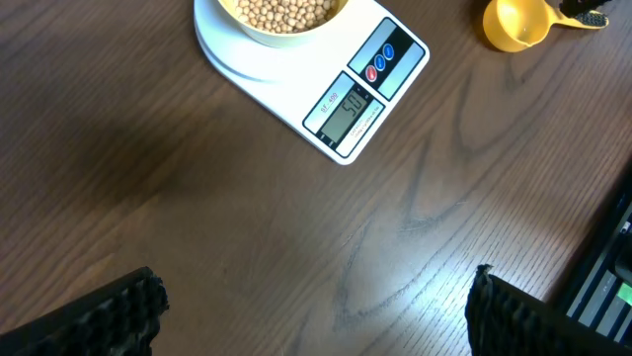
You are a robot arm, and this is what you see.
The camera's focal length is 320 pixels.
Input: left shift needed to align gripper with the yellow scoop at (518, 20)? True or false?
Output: false
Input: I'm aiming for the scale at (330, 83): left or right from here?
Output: right
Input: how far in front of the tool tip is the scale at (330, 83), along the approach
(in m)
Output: 0.245 metres
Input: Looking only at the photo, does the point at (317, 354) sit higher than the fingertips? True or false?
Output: false
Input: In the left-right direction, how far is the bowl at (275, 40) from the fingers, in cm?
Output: left: 3.6 centimetres
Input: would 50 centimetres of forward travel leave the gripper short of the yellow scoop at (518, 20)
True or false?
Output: false
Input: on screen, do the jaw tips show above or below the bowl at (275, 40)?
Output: below
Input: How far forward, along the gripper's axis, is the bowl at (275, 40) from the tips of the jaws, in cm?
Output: 21.4 centimetres
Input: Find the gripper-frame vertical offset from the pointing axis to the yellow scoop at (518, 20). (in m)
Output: up: 0.074 metres
